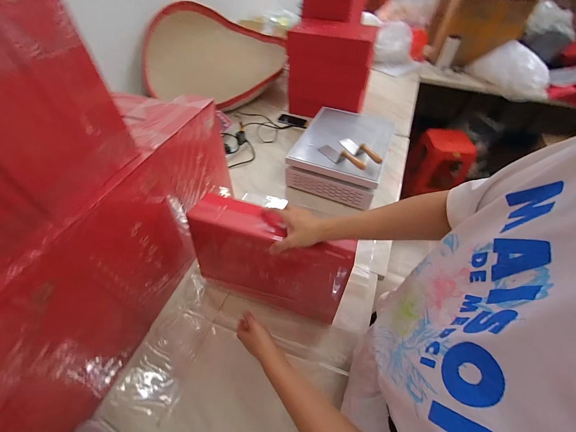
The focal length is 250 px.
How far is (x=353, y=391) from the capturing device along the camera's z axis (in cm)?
46.8

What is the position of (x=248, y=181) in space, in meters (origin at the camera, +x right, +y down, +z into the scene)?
(-0.152, -0.135, 0.978)

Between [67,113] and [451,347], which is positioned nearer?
[451,347]

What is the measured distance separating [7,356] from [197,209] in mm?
344

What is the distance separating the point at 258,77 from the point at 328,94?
0.812m

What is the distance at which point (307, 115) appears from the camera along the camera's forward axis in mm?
1310

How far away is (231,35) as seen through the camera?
1.617m

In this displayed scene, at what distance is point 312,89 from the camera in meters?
1.187

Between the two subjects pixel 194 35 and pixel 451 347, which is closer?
pixel 451 347

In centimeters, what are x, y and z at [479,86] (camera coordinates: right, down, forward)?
(126.5, -86.0, 165.7)

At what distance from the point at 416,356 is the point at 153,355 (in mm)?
588

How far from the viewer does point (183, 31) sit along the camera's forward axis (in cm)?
146.0

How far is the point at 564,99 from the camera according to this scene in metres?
1.531

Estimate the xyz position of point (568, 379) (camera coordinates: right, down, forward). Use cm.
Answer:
(15.5, 9.0, 13.9)

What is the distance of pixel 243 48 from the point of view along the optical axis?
162.0 cm

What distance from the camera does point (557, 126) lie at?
1.781 m

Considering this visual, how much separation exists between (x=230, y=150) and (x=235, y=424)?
905 millimetres

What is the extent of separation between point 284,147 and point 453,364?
3.394 feet

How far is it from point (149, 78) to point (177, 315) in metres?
1.512

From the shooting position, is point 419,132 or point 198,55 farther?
point 419,132

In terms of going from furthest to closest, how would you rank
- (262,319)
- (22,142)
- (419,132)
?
1. (419,132)
2. (262,319)
3. (22,142)

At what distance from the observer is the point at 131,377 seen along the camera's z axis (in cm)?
55.3

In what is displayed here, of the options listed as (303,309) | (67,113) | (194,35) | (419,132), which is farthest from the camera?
(419,132)
